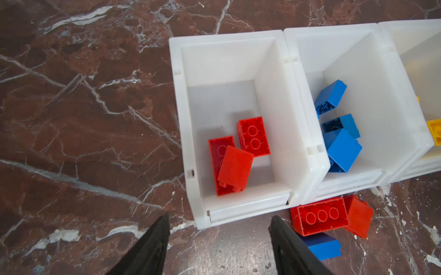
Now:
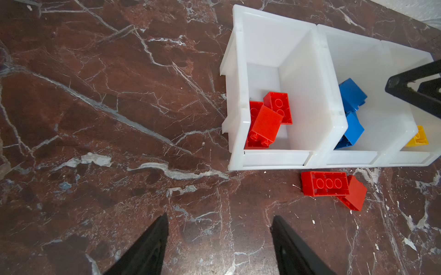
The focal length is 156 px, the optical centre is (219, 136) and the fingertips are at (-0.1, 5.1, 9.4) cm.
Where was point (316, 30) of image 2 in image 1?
[282, 38]
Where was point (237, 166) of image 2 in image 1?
[203, 225]
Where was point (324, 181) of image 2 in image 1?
[316, 214]
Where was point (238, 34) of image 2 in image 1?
[177, 78]
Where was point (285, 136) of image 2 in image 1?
[268, 163]
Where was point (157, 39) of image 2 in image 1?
[109, 83]
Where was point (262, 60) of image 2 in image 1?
[226, 79]
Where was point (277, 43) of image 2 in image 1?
[238, 61]
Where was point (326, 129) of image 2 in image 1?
[303, 170]
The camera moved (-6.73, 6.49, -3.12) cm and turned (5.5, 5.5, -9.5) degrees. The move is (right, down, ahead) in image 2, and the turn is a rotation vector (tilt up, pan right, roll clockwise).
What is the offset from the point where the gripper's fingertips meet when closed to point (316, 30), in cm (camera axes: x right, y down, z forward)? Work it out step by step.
In image 1: (282, 38)
Lens distortion: small
Without the rotation = (282, 38) rotated by (-5.5, -5.5, 9.5) degrees = (275, 70)
Shift in x = 275 - 316 = -41 px
Pixels from centre = 275 - 219 = 56 px
Depth = (focal length * move right - pixels from centre * move ahead) / shift = (156 * (-6.73) - 56 * (-3.12)) / (-41) = (-1049.88 - (-174.72)) / (-41) = -875.16 / (-41) = 21.3 cm
Right of the camera: about 13.2 cm
Down from the camera: about -13.6 cm
From the fingertips = (right, down, depth) - fingertips = (13.2, -13.6, 21.3) - (-0.1, 5.1, 9.4) = (13.3, -18.7, 11.9) cm
If I closed now, would that point be between the fingertips? no
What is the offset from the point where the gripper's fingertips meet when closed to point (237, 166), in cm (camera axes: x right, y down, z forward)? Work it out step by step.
In image 1: (203, 225)
Lens distortion: small
Without the rotation = (203, 225) rotated by (-5.5, -5.5, 9.5) degrees = (169, 242)
Shift in y = 242 - 166 = 76 px
Pixels from centre = 242 - 136 = 106 px
Depth = (focal length * move down - pixels from centre * move ahead) / shift = (156 * 6.49 - 106 * (-3.12)) / 76 = (1012.44 - (-330.72)) / 76 = 1343.16 / 76 = 17.7 cm
Right of the camera: about 2.0 cm
Down from the camera: about 3.1 cm
From the fingertips = (right, down, depth) - fingertips = (2.0, 3.1, 17.7) - (-0.1, 5.1, 9.4) = (2.1, -2.0, 8.3) cm
If I closed now, would that point be between the fingertips? no
